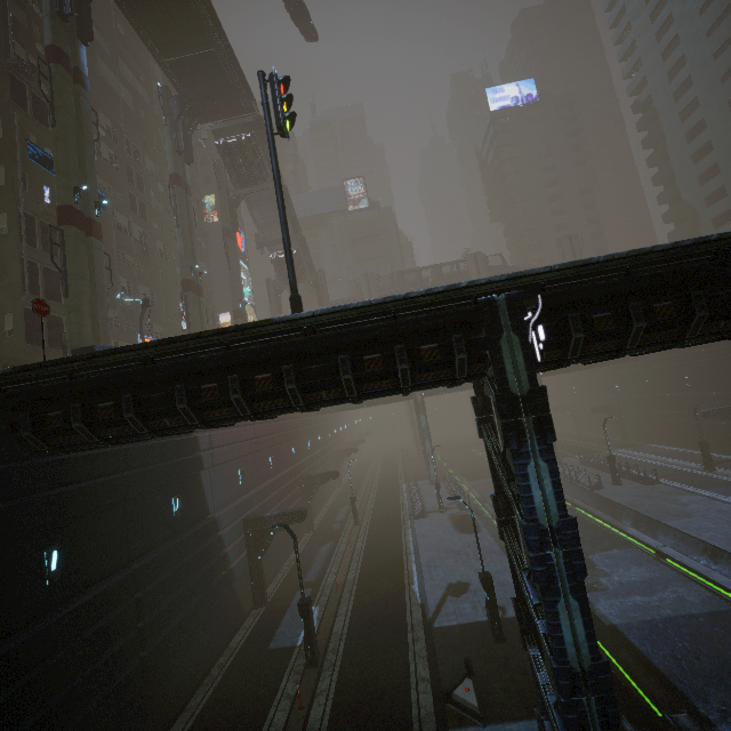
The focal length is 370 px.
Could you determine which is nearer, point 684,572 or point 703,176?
point 684,572

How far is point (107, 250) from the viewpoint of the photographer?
30.0 m

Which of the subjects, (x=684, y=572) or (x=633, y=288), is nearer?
(x=633, y=288)

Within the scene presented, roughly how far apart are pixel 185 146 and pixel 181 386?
104 feet

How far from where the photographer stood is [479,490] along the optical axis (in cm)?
4066

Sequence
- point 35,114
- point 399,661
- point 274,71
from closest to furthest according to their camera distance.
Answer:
1. point 274,71
2. point 399,661
3. point 35,114

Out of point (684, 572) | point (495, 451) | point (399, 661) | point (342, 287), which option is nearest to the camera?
point (495, 451)

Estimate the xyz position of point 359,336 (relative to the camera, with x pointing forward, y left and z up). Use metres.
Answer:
(8.43, 0.14, 0.67)

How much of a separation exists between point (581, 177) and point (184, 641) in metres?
87.4

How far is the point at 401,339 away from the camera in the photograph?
8617 mm

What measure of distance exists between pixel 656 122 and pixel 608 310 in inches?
2601

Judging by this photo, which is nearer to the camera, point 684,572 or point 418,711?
point 418,711

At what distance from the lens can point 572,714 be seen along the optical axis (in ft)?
25.5

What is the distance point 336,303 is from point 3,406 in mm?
49985

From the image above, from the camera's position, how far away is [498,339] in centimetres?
877

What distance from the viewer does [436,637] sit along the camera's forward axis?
15.3 m

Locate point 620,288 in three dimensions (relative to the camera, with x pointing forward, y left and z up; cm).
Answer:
(808, -564, 170)

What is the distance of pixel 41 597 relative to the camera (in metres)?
9.52

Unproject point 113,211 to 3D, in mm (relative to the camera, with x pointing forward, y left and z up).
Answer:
(31812, 21921, 13371)

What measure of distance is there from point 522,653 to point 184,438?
53.3ft

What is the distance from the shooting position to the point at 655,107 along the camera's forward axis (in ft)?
170

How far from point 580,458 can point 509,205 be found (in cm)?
5391

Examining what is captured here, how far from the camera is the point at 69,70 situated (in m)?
19.6
